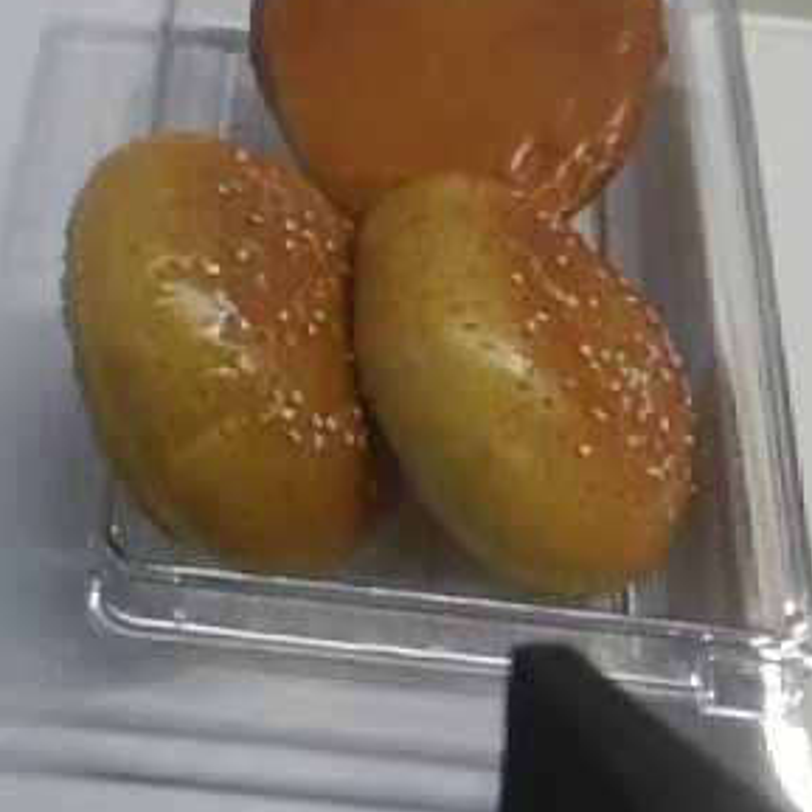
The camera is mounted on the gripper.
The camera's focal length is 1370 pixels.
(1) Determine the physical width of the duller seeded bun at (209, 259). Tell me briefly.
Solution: About 5.3 cm.
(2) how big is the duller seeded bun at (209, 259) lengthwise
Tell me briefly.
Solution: Roughly 8.2 cm.
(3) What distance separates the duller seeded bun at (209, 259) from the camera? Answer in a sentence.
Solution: It's roughly 24.9 cm from the lens.
